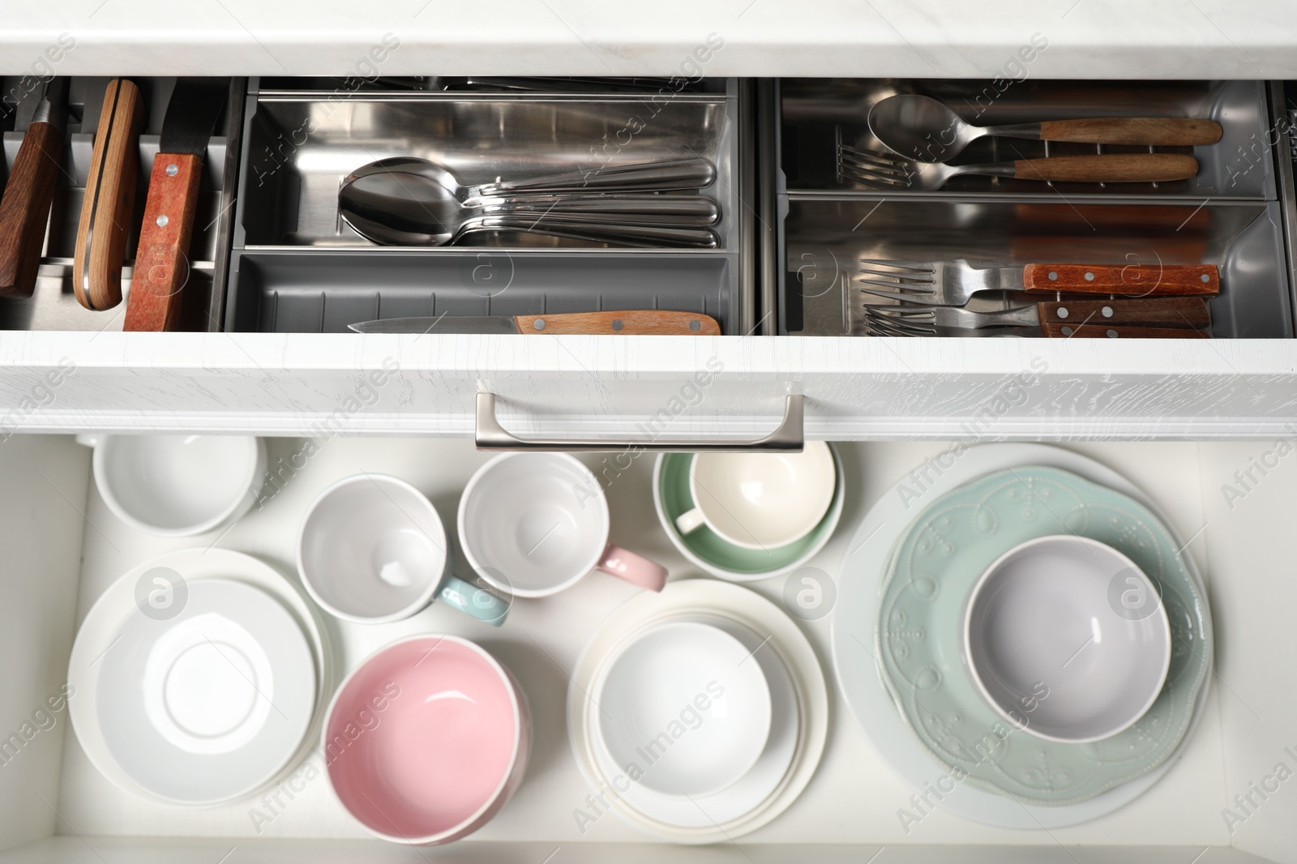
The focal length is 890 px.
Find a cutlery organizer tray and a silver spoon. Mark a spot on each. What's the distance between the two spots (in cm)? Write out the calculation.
Cutlery organizer tray: at (473, 149), depth ≈ 53.4 cm
Silver spoon: at (955, 133), depth ≈ 53.2 cm
Difference in the image plane ≈ 28.7 cm
Depth difference = 53.4 - 53.2 = 0.2 cm
Distance = √(difference in the image plane² + depth difference²) = √(28.7² + 0.2²) = 28.7 cm
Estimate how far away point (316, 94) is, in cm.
48.7
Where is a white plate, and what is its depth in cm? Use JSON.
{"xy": [866, 610], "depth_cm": 62.4}
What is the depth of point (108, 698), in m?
0.593
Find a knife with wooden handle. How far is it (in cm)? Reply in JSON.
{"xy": [554, 324], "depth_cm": 47.0}
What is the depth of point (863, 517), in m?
0.644
